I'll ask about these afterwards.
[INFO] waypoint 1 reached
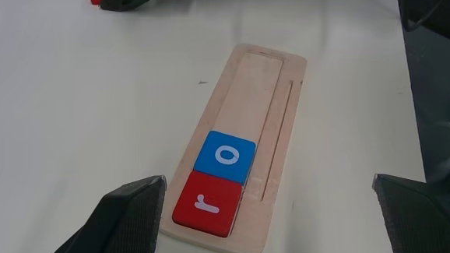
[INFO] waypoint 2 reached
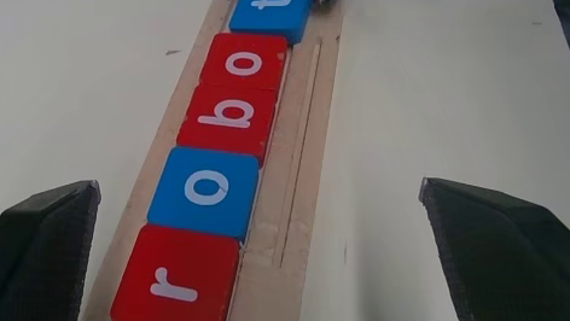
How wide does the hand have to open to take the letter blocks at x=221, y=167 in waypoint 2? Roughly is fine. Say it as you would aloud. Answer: Three centimetres
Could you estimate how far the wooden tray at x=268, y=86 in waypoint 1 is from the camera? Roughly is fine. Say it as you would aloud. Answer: Twenty-one centimetres
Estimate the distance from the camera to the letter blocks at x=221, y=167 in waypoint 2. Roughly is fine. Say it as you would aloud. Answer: Fourteen centimetres
